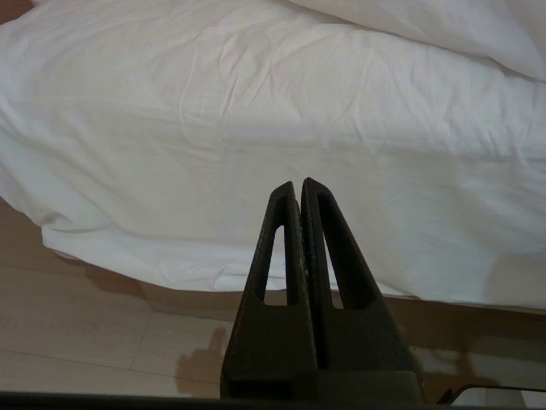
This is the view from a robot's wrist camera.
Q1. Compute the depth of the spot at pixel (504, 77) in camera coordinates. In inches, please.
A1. 15.0 in

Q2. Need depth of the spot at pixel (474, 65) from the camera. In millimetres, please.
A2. 394 mm

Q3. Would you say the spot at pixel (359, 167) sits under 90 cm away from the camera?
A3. Yep

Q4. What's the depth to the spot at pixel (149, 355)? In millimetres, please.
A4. 746 mm

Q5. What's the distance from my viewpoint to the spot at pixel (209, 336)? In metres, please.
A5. 0.768 m

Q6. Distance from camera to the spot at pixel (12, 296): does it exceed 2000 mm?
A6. Nope

